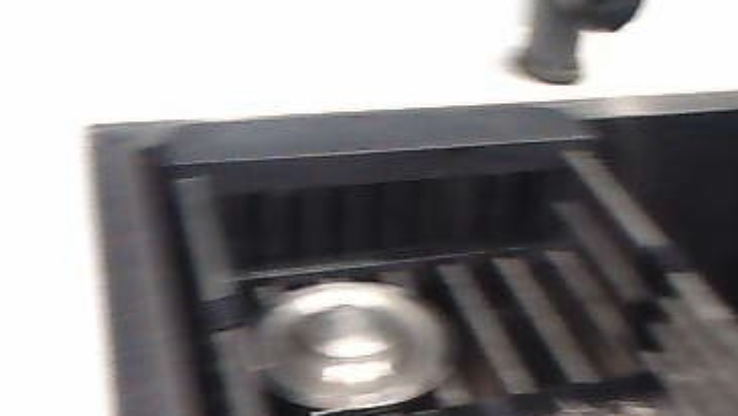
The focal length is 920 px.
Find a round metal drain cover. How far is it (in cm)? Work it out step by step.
Position in the image: (347, 343)
Edges: (266, 352), (448, 337)
Apparent span = √((448 − 266)² + (352 − 337)²) = 183 px
Actual span ≈ 8.0 cm
Distance = focal length × actual span / apparent span = 920 × 8.0 / 183 = 40.2 cm
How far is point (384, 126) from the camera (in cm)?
45.7
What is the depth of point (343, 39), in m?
0.56
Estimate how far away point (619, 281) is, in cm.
44.3
